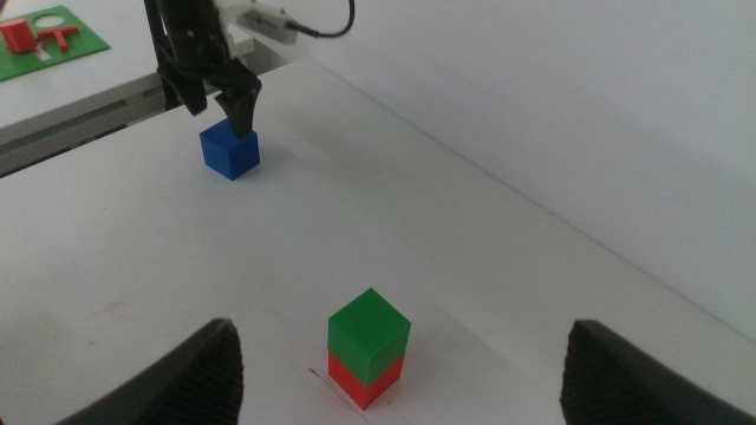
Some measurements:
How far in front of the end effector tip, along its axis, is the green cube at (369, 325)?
27.0 centimeters.
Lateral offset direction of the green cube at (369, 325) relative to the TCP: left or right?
Left.
